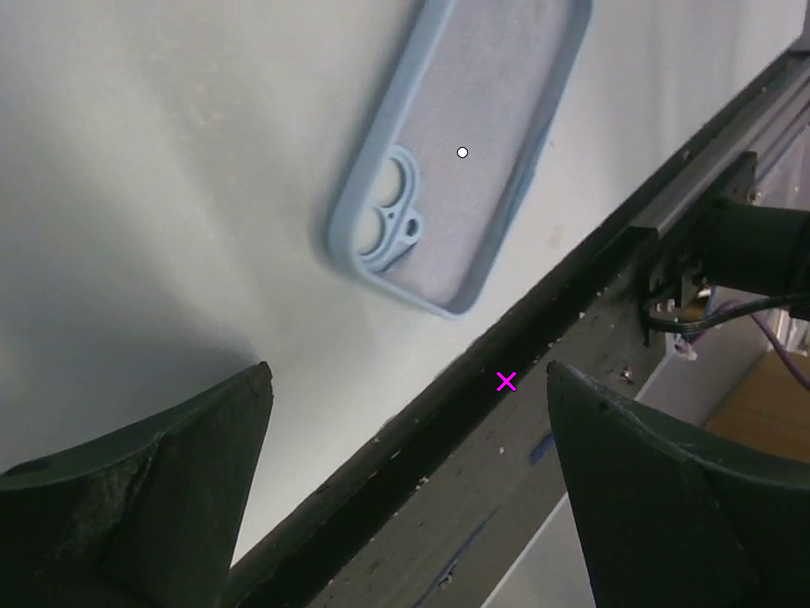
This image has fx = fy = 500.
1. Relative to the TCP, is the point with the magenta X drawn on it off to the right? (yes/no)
Yes
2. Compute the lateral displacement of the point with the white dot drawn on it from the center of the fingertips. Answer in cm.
Right 2.3 cm
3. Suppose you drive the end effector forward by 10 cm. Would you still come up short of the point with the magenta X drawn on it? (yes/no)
No
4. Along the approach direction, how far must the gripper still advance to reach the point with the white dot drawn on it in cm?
8.0 cm
